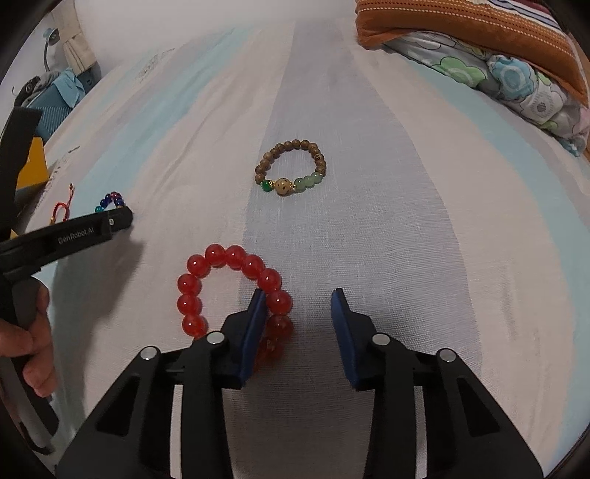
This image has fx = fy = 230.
The camera's distance to point (343,346) comes out to 3.3 inches.
Between point (312,212) and point (264,294), the one closer to the camera is point (264,294).
From where the picture was taken, point (479,243) is about 5.3 inches away.
Point (186,123) is at a depth of 9.6 inches.
